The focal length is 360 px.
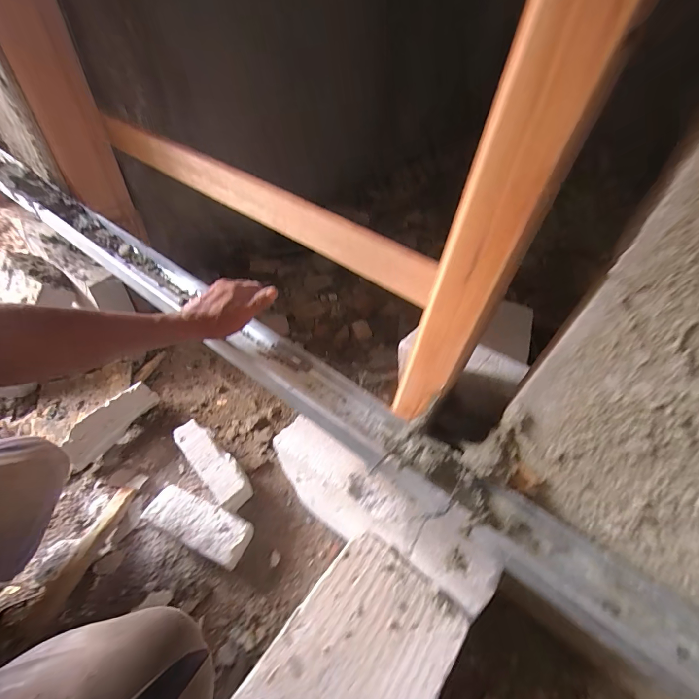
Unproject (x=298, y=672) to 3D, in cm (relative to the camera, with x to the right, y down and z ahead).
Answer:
(-6.3, 40.0, 44.6)

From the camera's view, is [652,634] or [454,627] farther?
[454,627]

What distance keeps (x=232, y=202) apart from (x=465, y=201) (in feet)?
1.437

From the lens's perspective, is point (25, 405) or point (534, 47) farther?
point (25, 405)

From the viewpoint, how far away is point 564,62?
19.4cm

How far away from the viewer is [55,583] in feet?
1.961

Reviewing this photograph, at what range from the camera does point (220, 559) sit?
1.975ft

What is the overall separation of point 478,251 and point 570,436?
20.7cm

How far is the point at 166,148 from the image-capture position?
0.591 m

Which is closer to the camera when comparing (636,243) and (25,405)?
(636,243)

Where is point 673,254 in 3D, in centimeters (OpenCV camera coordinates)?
(20.3, -5.9, 22.6)

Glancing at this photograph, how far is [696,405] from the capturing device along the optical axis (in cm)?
26.5

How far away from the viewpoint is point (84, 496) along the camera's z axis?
0.693m

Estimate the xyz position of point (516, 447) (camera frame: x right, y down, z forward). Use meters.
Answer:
(0.188, 0.110, 0.404)

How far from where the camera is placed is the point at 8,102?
22.50 inches

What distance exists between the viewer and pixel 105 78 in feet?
2.461

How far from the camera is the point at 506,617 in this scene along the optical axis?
580 mm

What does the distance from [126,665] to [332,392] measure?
1.123 feet

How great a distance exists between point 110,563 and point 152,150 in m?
0.709

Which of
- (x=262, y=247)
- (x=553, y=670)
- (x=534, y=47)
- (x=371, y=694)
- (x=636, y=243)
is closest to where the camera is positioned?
(x=534, y=47)

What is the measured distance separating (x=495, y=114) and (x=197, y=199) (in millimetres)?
884

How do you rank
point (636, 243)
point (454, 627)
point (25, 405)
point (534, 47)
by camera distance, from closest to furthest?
point (534, 47) → point (636, 243) → point (454, 627) → point (25, 405)

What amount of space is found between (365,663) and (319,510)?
24.7cm
